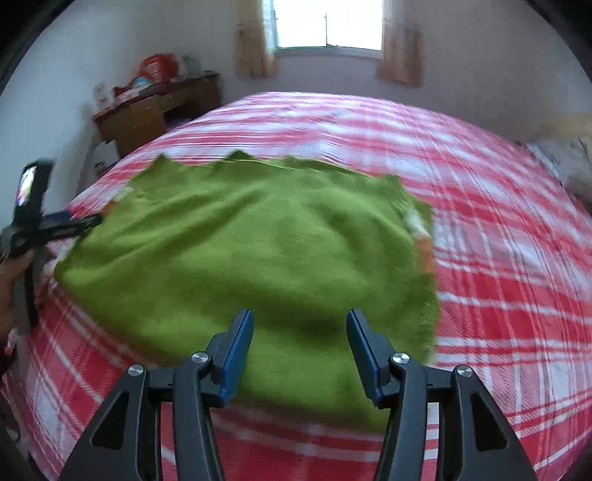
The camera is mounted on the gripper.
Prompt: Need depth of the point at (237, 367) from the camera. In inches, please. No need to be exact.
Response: 3 inches

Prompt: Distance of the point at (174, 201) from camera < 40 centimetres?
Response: yes

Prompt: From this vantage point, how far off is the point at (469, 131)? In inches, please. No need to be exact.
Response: 25 inches

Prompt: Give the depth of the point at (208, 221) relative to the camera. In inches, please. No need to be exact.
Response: 8 inches

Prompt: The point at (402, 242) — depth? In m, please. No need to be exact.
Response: 0.17 metres

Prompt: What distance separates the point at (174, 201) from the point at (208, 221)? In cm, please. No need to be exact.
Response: 7 centimetres

